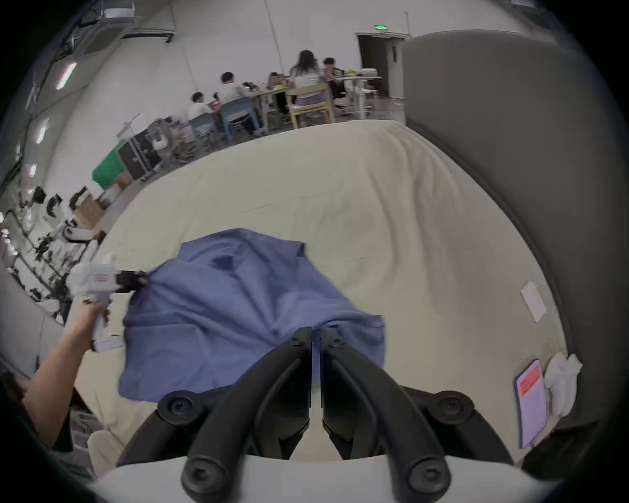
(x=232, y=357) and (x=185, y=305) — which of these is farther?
(x=185, y=305)

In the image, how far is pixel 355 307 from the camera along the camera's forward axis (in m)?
0.284

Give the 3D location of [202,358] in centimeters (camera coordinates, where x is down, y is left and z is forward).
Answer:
(18.8, 19.7, 25.9)

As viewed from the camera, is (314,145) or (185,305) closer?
(185,305)

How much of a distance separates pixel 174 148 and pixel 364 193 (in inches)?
155.51

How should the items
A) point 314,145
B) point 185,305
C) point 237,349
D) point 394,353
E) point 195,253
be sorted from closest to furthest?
point 394,353, point 237,349, point 185,305, point 195,253, point 314,145

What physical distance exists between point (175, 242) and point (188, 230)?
0.058 meters

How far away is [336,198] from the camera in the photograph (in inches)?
18.29

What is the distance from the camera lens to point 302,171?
0.593 meters

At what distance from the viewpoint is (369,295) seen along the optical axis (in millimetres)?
294

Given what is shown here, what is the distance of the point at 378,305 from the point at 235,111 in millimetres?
3058

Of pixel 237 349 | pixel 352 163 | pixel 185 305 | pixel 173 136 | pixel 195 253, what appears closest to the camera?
pixel 237 349

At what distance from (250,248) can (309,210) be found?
0.554ft

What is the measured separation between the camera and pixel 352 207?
1.426 feet

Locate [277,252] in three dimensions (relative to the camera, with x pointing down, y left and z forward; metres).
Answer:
(0.002, 0.074, 0.373)

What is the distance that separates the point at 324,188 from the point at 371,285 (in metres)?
0.311

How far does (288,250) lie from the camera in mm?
374

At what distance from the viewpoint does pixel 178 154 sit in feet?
9.595

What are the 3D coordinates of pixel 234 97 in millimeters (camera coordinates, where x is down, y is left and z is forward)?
(-2216, 1149, 1975)

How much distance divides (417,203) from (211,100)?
21.134 feet

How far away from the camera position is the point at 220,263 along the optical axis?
1.255ft

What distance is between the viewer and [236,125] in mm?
2483
